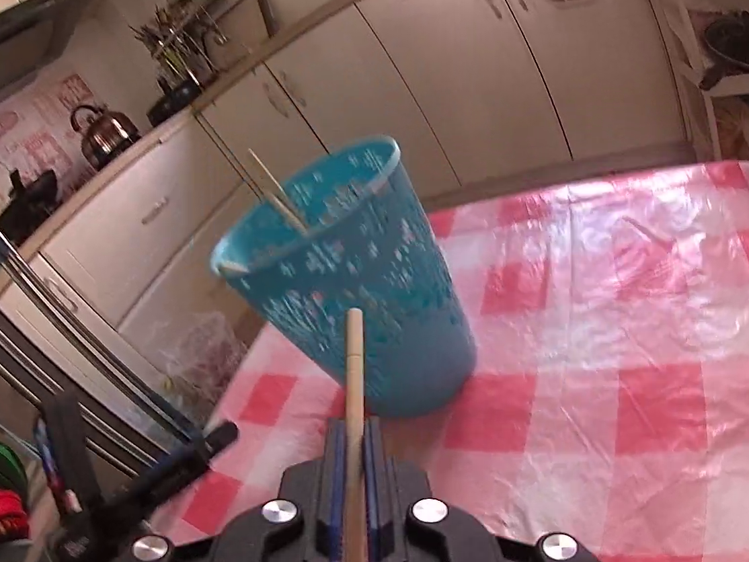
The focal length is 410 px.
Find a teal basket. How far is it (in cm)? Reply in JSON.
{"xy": [349, 277], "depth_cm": 19.7}
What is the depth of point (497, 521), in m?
0.196
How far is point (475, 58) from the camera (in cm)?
86.7
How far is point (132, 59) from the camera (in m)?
1.530
